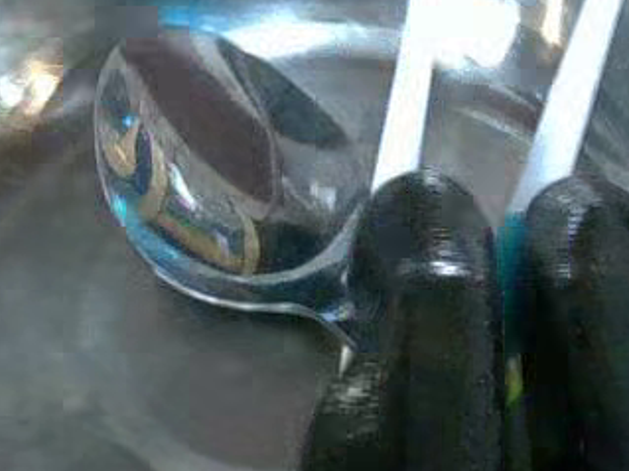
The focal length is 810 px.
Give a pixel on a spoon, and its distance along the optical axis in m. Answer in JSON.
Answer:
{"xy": [215, 166], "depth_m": 0.149}

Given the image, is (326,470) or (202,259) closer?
(326,470)

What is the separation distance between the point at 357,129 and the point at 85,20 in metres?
0.058

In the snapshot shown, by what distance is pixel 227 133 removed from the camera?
0.154 m

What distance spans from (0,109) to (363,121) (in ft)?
0.230

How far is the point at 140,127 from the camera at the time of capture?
6.08 inches

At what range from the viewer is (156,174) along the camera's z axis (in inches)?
5.95

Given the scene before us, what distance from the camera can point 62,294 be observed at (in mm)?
148

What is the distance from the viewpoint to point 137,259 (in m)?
0.153

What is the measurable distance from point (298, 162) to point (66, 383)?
0.055 m

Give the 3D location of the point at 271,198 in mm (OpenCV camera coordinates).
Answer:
(-8, -7, 147)

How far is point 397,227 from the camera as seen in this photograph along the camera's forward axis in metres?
0.090

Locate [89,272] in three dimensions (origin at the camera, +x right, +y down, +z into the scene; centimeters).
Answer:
(-4.0, 0.7, 15.1)

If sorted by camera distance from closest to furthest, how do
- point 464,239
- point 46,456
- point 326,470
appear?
point 326,470 → point 464,239 → point 46,456

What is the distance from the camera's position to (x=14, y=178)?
0.519 feet

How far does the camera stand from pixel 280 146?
15.4 centimetres

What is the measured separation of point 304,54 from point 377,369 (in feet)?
0.387

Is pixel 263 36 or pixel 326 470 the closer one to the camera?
pixel 326 470
